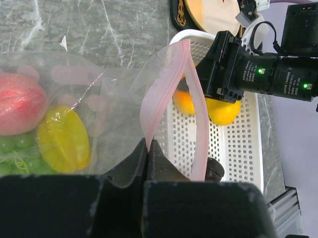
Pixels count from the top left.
<question>camera to the spot at (153, 173) distance pls</question>
<answer>Approximately 3.2 inches</answer>
<question>What is the true 3D distance from the spot at (209, 31) to the spot at (69, 64)?</question>
<answer>Approximately 13.6 inches</answer>
<question>what is distance of the spot at (209, 31) to the camera</question>
<answer>Approximately 18.9 inches</answer>
<question>the spot at (56, 37) vs the spot at (157, 49), which is further away</question>
<answer>The spot at (157, 49)</answer>
<question>At what distance from the camera does the spot at (61, 103) appear?</question>
<answer>Approximately 10.7 inches</answer>
